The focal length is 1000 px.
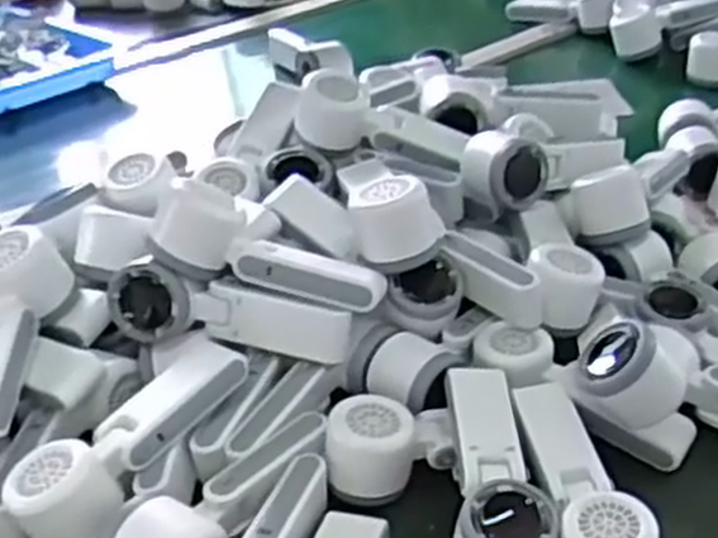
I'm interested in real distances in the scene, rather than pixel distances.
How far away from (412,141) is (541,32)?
60.2 centimetres

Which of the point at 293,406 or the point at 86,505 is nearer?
the point at 86,505

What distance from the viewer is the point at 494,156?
2.640 ft

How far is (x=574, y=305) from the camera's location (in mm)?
735

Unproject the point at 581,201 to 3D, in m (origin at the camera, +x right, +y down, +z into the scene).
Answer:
(0.184, -0.056, 0.819)

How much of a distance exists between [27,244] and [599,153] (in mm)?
464

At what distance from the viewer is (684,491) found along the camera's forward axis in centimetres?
65.0

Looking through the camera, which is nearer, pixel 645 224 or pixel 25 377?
pixel 25 377

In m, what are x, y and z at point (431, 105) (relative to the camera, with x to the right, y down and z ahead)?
(0.066, -0.147, 0.918)

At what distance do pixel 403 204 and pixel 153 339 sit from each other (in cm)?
20.0

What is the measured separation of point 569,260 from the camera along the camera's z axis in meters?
0.74

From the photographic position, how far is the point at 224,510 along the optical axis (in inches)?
23.99

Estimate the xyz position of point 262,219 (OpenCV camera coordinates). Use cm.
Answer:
(-7.0, -3.5, 75.2)

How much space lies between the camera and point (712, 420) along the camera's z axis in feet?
2.26

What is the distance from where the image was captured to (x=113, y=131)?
1.35 metres

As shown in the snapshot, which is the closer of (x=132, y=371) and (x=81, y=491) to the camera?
(x=81, y=491)

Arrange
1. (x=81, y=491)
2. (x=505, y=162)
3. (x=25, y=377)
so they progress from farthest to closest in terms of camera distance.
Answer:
(x=505, y=162)
(x=25, y=377)
(x=81, y=491)

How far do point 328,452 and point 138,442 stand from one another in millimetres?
118

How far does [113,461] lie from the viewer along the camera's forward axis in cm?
62.5

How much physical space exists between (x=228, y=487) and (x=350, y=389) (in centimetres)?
14.0

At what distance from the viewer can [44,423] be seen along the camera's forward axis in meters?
0.68

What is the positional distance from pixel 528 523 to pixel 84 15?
1.25m

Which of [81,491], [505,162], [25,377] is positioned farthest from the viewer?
[505,162]
